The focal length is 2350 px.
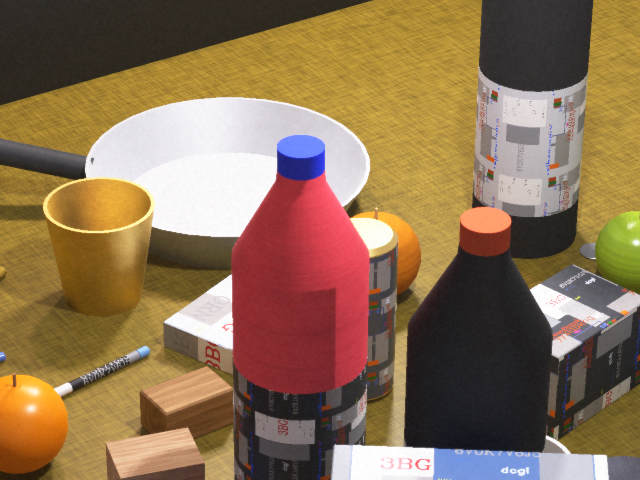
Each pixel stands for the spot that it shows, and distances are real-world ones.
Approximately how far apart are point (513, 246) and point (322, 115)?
0.751 feet

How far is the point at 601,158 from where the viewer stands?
208.9 centimetres

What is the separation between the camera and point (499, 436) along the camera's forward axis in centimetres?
141.1

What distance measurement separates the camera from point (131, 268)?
1843mm

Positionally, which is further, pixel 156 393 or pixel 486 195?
pixel 486 195

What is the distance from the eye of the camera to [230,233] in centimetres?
196.5

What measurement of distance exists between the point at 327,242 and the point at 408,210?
1.803 ft

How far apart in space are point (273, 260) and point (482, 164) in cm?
49.2

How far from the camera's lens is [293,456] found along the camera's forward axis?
152.6 cm

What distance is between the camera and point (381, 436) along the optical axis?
1726 mm

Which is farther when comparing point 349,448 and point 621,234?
point 621,234

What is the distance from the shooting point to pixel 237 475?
61.79 inches

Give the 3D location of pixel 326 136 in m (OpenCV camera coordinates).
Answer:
(0.006, -0.090, 2.051)

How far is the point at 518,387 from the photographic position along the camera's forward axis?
1398 millimetres

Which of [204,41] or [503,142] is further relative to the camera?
[204,41]

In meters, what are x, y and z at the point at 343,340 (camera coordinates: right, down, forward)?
(0.015, 0.064, 1.491)

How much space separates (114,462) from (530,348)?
35.4cm
